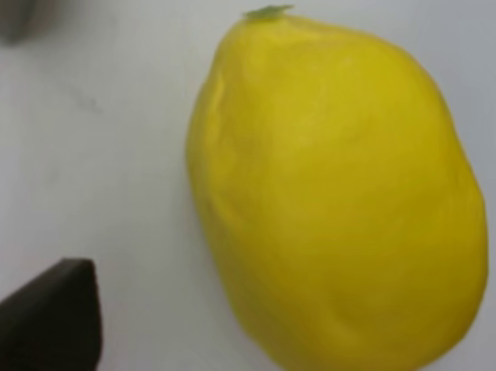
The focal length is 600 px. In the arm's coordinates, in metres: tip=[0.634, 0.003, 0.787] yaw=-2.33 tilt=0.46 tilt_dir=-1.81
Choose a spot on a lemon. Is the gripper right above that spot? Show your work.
Lemon: pixel (335, 197)
Spot straight below the gripper: (334, 289)
Error right in the image ≈ 0.000 m
Error up in the image ≈ 0.019 m
Image right, in the arm's axes = (cos(yaw), sin(yaw)) = (cos(-2.33), sin(-2.33)) = (-0.688, -0.725)
Image up, in the arm's axes = (-sin(yaw), cos(yaw)) = (0.725, -0.688)
Move = error right × image right + error up × image up = 0.000 × (-0.688, -0.725) + 0.019 × (0.725, -0.688) = (0.014, -0.013) m
New position = tip + move = (0.634, 0.003) + (0.014, -0.013) = (0.648, -0.010) m
Distance to move = √(0.014² + (-0.013)²) = 0.019 m
Lined up (within 0.02 m)? 0.019 < 0.02, so yes
